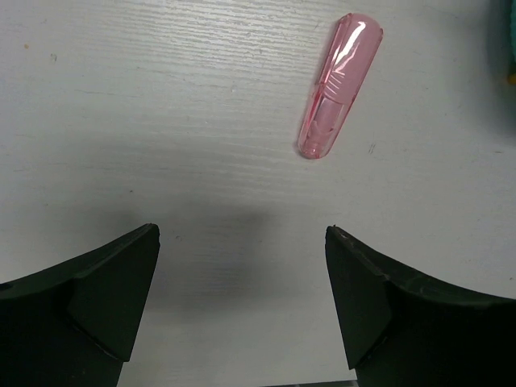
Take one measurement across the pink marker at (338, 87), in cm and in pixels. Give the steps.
True size ≈ 2.6 cm
Edges: (317, 79), (357, 94)
Size in pixels = √((357 − 317)² + (94 − 79)²) = 43 px
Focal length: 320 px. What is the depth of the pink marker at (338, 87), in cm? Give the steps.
Distance from the camera = focal length × true size / size in pixels = 320 × 2.6 / 43 = 19.3 cm
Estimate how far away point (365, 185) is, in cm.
22.1
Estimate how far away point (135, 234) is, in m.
0.129
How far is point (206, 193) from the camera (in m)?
0.204
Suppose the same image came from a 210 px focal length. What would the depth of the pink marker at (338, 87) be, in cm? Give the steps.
Distance from the camera = focal length × true size / size in pixels = 210 × 2.6 / 43 = 12.7 cm
